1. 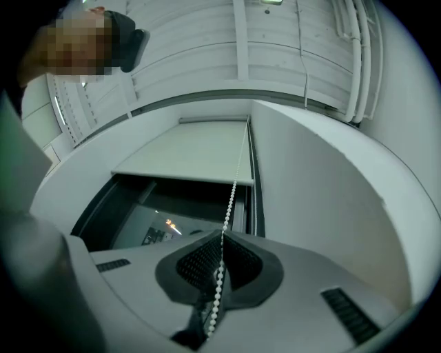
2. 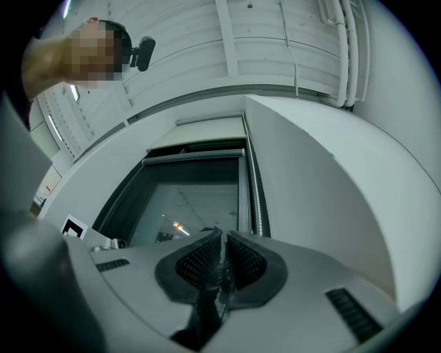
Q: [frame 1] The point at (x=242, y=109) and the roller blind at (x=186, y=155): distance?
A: 80.2 centimetres
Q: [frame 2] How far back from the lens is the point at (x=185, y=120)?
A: 104.0 centimetres
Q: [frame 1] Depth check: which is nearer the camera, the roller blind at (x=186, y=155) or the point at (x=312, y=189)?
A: the point at (x=312, y=189)
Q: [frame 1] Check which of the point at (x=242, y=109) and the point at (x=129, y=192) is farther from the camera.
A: the point at (x=242, y=109)
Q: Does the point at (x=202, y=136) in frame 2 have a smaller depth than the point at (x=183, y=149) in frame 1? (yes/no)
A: no
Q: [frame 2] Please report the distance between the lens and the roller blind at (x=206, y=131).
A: 74.3 centimetres
